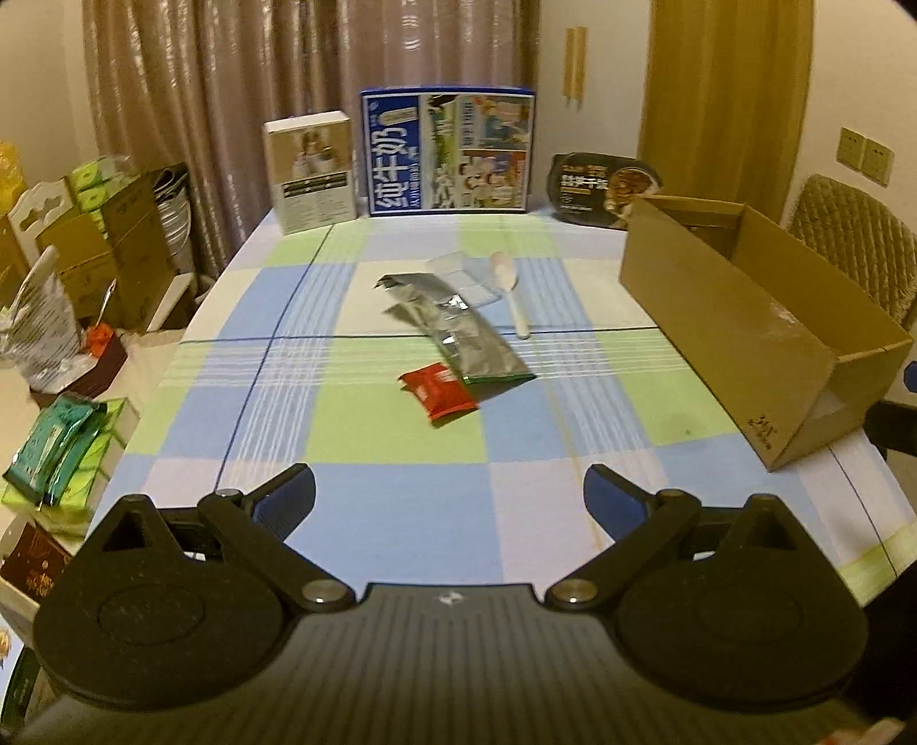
Which way, left or right, should the silver foil pouch be dragged across the image to reach the open cardboard box at <740, 321>?
right
does moving the red snack packet to the small beige box at <310, 172> mean bringing it closer to the camera or farther from the camera?
farther
Is the red snack packet small enough across to fit between gripper fingers set to 0.11 m? Return a boolean.
True
The small beige box at <310, 172> is fixed in place; which horizontal direction should the open cardboard box at <740, 321> be shifted to reach it?
left
Pretend the robot grabs the blue milk carton box at <450, 152> and brings it to the small beige box at <310, 172>. Does the gripper carry it left or right in the frame?
left
quick one: does the black meal tray at <602, 184> move right or left to get to the red snack packet?
left
